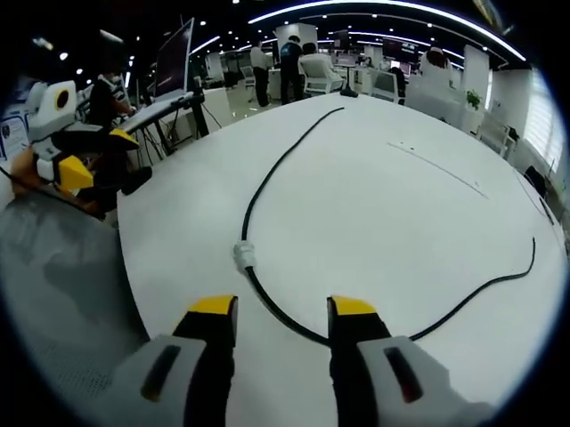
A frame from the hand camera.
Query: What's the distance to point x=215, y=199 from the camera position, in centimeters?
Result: Seen from the camera, point x=215, y=199 lies at a depth of 28.7 cm.
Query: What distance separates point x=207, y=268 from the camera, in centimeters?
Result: Point x=207, y=268 has a depth from the camera of 20.1 cm.
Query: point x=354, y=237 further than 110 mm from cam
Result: Yes.
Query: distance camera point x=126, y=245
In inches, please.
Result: From the lens, point x=126, y=245 is about 9.1 in away.
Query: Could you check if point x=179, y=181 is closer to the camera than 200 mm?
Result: No.
